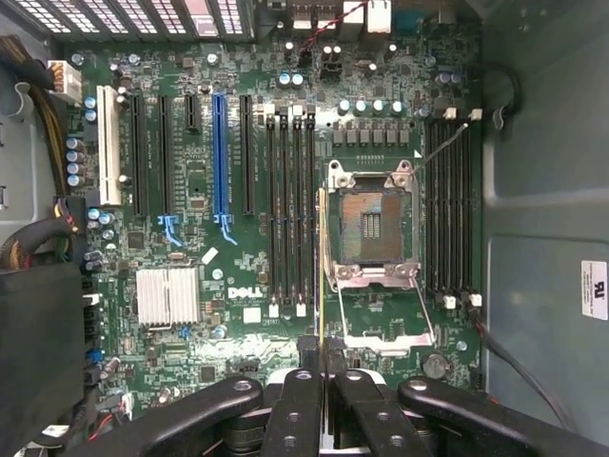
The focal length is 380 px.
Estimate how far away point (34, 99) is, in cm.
25.1
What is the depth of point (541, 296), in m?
0.24
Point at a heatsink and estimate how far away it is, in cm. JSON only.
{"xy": [167, 290], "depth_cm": 28.3}
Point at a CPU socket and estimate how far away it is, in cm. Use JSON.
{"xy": [373, 214], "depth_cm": 29.5}
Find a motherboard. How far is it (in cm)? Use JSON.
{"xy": [269, 208], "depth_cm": 29.0}
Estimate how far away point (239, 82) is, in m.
0.29
